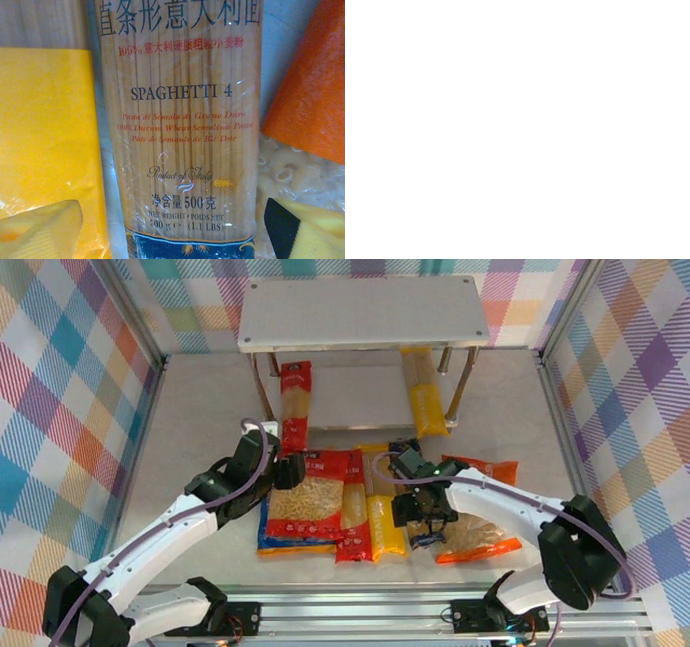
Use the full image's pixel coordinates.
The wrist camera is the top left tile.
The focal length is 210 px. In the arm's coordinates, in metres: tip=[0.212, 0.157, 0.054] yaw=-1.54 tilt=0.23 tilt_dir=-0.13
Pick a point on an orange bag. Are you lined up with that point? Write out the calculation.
Orange bag: pixel (307, 97)
Spot straight below the gripper: (171, 190)
Error right in the picture ≈ 0.067 m
Error up in the picture ≈ 0.046 m
Picture right, in the arm's axes = (cos(yaw), sin(yaw)) = (cos(-1.54), sin(-1.54)) = (0.031, -1.000)
Picture up, in the arm's axes = (-sin(yaw), cos(yaw)) = (1.000, 0.031)
Move = error right · picture right + error up · picture up = 0.067 · (0.031, -1.000) + 0.046 · (1.000, 0.031) = (0.048, -0.066) m
Goal = tip + move = (0.212, 0.157) + (0.048, -0.066) = (0.260, 0.091) m
Distance to move = √(0.048² + (-0.066)²) = 0.082 m
Lined up (within 0.02 m)? 0.082 ≥ 0.02, so no
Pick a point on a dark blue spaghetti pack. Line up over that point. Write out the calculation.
Dark blue spaghetti pack: pixel (183, 124)
Spot straight below the gripper: (171, 190)
Error right in the picture ≈ 0.006 m
Error up in the picture ≈ 0.035 m
Picture right, in the arm's axes = (cos(yaw), sin(yaw)) = (cos(-1.54), sin(-1.54)) = (0.031, -1.000)
Picture up, in the arm's axes = (-sin(yaw), cos(yaw)) = (1.000, 0.031)
Move = error right · picture right + error up · picture up = 0.006 · (0.031, -1.000) + 0.035 · (1.000, 0.031) = (0.035, -0.005) m
Goal = tip + move = (0.212, 0.157) + (0.035, -0.005) = (0.247, 0.152) m
Distance to move = √(0.035² + (-0.005)²) = 0.035 m
Already lined up (within 0.02 m)? 0.035 ≥ 0.02, so no
